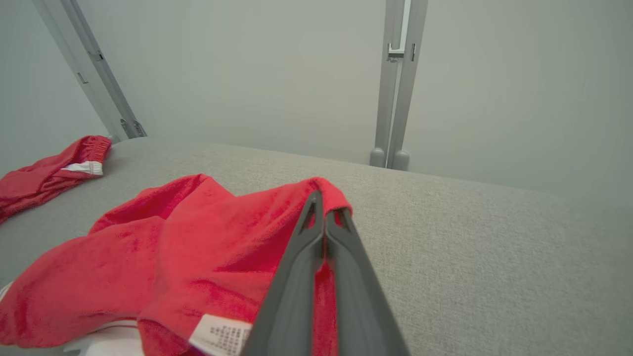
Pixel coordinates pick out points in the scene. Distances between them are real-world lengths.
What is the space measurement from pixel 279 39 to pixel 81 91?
0.690 m

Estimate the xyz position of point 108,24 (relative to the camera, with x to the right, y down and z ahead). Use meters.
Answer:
(-0.662, -0.485, 0.736)

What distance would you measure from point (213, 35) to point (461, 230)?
28.62 inches

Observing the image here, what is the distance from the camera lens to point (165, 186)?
29.1 centimetres

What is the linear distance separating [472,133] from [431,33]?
0.245m

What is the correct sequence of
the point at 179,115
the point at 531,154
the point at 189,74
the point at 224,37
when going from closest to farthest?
the point at 531,154 → the point at 224,37 → the point at 189,74 → the point at 179,115

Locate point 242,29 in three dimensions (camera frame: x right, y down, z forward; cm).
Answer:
(-18.8, -37.6, 61.0)

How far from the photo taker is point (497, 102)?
0.514m

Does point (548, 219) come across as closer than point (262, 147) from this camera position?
Yes

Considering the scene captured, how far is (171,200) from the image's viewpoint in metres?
0.294

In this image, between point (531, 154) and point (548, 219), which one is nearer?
point (548, 219)

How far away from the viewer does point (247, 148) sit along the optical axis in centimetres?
48.2

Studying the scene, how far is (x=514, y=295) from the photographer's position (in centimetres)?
21.8

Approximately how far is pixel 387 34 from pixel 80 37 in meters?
0.948

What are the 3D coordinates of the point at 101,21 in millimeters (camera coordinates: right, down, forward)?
(-686, -499, 735)

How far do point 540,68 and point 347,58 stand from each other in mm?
382

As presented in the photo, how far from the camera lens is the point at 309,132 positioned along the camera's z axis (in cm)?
72.3

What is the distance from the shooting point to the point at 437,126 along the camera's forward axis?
0.589m

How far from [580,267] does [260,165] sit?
16.78 inches

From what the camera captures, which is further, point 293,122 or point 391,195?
point 293,122

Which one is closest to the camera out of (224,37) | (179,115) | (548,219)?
(548,219)

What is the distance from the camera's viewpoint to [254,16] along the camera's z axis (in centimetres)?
58.3

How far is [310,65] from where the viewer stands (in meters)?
0.607
